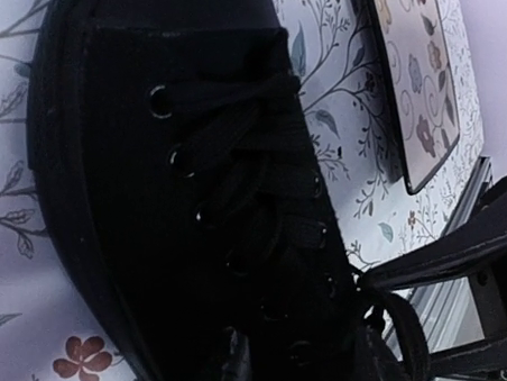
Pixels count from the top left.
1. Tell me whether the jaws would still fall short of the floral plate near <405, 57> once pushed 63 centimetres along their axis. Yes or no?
No.
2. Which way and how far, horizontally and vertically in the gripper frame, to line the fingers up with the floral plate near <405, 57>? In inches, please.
3.5 inches to the right, 1.0 inches up.
